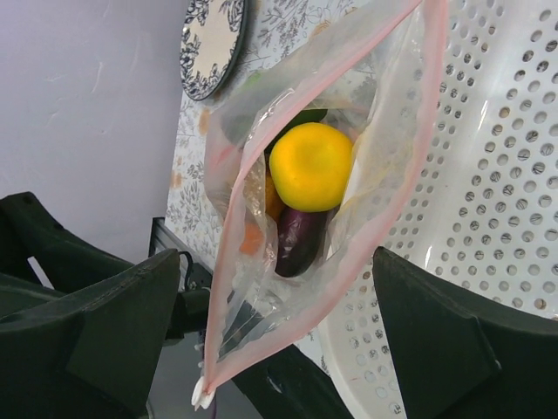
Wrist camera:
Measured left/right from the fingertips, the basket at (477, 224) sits 14 cm to the right.
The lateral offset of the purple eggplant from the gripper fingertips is 2 cm to the right.
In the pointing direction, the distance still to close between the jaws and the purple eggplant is 11 cm.
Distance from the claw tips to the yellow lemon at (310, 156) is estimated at 14 cm.
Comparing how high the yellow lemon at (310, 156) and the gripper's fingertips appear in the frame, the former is higher.
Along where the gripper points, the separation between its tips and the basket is 7 cm.
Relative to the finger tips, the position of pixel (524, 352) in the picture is lower.
